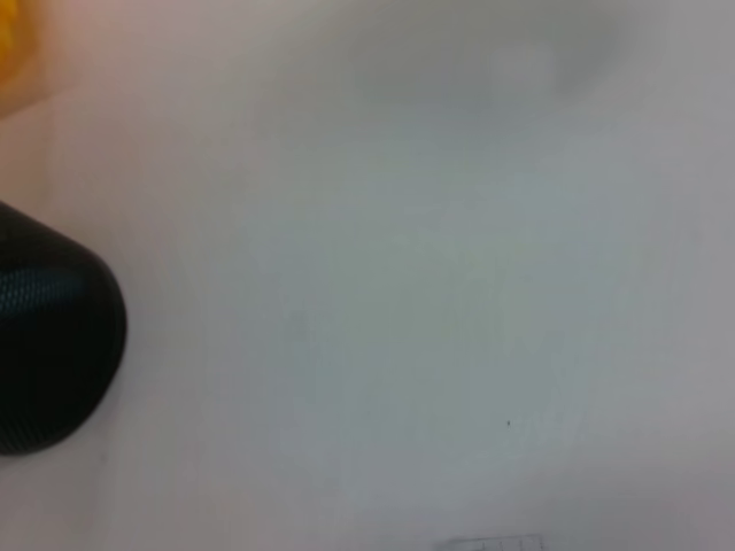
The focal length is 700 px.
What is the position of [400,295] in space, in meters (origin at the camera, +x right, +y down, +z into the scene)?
(0.013, 0.005, 0.223)

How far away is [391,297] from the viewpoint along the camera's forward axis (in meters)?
0.22

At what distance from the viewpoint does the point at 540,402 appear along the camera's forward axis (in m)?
0.20

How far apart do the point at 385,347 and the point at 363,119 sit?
8.1 cm

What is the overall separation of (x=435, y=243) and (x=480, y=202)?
0.02 meters

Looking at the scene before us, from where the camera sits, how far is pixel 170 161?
25.6 cm

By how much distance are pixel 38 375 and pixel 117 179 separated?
8.4 cm

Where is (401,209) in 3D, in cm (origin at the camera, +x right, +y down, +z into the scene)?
(1.4, -2.3, 23.1)

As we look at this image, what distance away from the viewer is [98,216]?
25.6 centimetres

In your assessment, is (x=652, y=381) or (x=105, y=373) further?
(x=105, y=373)

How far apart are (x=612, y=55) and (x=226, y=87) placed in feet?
0.44

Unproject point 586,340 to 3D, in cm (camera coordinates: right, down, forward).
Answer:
(6.6, 1.8, 20.6)

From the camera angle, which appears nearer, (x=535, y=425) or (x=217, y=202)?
(x=535, y=425)

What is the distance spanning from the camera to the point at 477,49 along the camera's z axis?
0.790ft

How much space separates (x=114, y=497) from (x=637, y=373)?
165 mm

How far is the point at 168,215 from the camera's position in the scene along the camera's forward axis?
25.0 cm

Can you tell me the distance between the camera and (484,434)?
205 millimetres

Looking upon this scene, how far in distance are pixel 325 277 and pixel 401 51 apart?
0.09m

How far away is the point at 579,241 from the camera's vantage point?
0.21 m

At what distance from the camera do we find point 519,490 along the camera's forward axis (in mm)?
199
